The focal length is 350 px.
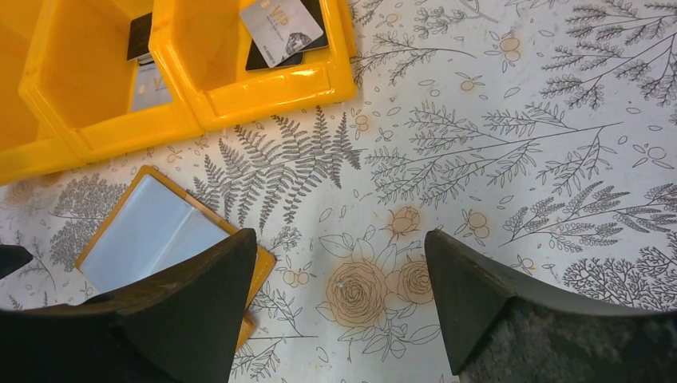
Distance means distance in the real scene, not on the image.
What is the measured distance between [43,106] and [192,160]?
114 mm

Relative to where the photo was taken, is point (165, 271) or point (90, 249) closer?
point (165, 271)

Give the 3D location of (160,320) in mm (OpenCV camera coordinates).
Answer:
(-39, 27, 73)

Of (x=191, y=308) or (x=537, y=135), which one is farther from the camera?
(x=537, y=135)

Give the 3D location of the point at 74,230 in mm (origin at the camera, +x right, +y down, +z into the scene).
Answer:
(-242, 31, 309)

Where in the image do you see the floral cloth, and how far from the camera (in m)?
[520,144], 0.220 m

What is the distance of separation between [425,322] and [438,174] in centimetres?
9.4

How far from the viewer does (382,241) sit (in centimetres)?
22.6

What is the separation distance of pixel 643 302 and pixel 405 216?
0.132 metres

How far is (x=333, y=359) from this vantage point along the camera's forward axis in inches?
8.39

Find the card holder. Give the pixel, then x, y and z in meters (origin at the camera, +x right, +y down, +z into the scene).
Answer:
(152, 230), at (-0.156, 0.029, 0.283)

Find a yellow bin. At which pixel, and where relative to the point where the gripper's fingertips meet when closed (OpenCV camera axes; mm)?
(263, 84), offset (-53, -95, 88)

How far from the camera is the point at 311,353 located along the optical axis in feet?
0.714

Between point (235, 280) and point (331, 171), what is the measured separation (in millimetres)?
142

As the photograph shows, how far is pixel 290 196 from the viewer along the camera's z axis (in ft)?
0.839

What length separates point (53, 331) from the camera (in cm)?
4.7

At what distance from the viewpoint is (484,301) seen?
89 millimetres

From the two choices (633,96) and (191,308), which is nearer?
(191,308)

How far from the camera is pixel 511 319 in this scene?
2.94 inches

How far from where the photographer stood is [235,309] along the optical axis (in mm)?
122
